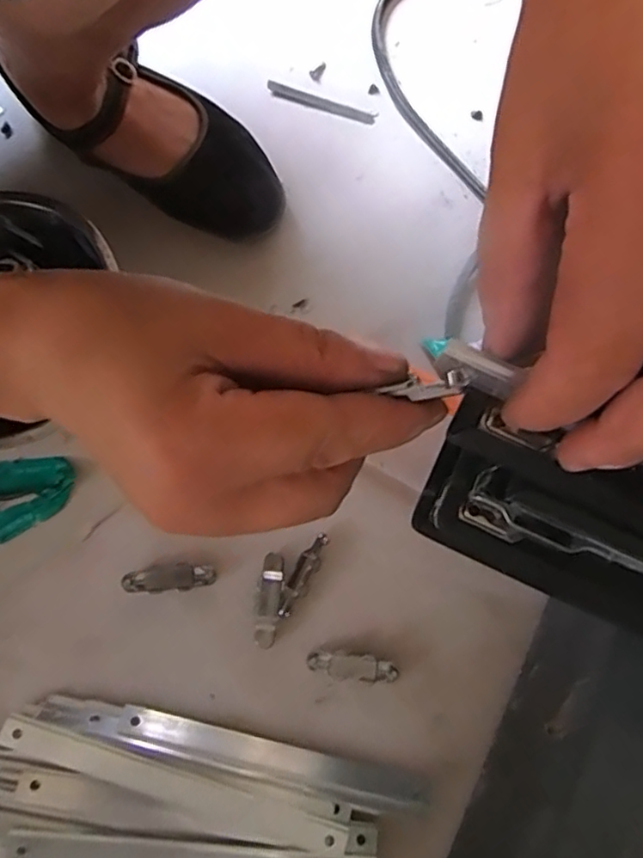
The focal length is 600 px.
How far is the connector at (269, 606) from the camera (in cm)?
40.5
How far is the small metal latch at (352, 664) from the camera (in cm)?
40.0
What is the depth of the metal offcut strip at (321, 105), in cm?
51.3
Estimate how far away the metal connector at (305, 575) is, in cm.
40.8
